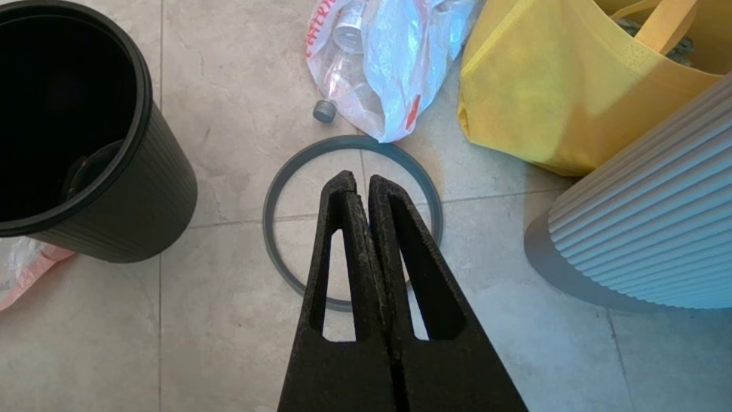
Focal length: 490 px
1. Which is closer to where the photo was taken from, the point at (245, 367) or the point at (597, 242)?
The point at (597, 242)
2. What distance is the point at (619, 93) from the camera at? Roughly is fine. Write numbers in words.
Forty-eight centimetres
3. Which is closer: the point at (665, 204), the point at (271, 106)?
The point at (665, 204)
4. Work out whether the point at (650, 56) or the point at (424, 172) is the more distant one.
The point at (424, 172)
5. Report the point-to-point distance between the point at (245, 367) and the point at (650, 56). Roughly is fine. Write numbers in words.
Fifty-seven centimetres
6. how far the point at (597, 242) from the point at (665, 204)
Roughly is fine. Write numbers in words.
Eleven centimetres
